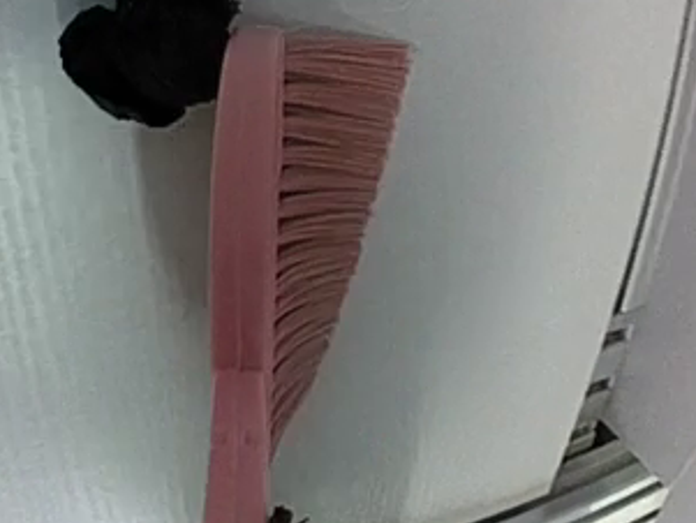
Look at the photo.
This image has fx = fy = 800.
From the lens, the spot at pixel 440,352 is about 27cm away.
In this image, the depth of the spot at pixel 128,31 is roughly 15cm.
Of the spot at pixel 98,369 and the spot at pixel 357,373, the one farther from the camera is the spot at pixel 357,373.
